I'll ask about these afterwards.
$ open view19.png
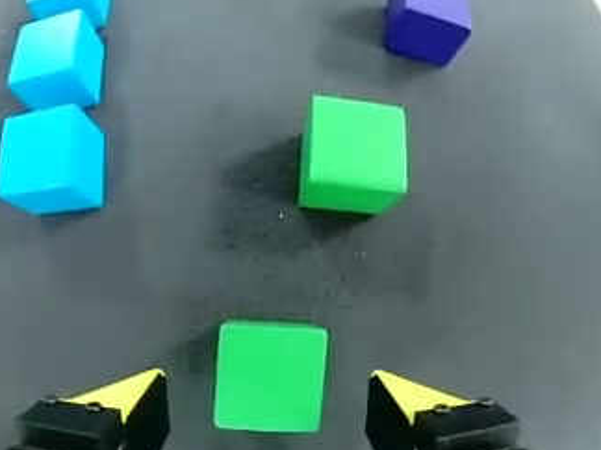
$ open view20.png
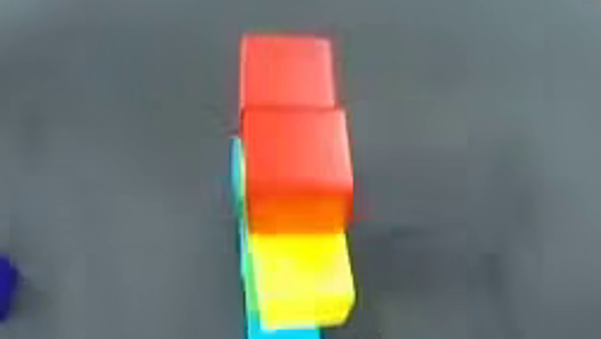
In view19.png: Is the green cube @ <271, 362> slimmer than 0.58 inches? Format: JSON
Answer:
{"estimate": false}
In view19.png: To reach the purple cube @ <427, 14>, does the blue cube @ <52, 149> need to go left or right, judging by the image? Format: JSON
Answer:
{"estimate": "right"}
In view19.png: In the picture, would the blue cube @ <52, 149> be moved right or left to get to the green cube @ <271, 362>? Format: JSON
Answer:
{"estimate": "right"}
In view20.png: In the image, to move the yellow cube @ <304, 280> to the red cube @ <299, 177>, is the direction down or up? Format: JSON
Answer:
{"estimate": "up"}
